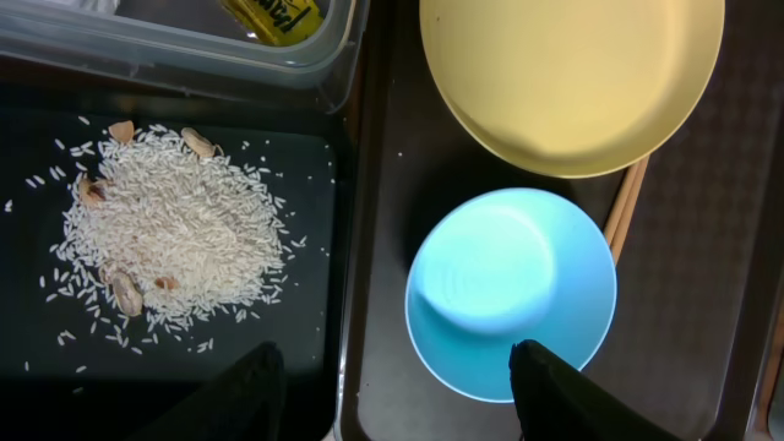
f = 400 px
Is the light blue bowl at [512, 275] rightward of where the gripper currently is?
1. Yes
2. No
1
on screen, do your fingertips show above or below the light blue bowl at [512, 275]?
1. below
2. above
1
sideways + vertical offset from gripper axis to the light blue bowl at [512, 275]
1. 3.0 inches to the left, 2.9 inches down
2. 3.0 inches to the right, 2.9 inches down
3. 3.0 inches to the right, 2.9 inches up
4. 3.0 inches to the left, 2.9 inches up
2
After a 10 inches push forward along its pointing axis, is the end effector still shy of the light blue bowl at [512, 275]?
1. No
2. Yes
1
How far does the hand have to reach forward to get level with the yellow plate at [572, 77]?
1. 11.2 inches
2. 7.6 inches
2
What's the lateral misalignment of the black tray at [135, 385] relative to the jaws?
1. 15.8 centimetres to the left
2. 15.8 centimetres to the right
1
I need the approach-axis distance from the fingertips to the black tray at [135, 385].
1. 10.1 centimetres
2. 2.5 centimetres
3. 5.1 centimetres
1
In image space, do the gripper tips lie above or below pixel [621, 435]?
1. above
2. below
1
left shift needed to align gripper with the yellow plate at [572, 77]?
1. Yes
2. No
2
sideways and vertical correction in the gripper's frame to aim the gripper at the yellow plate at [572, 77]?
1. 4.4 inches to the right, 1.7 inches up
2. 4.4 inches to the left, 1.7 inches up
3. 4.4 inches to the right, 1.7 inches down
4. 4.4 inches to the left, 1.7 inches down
1
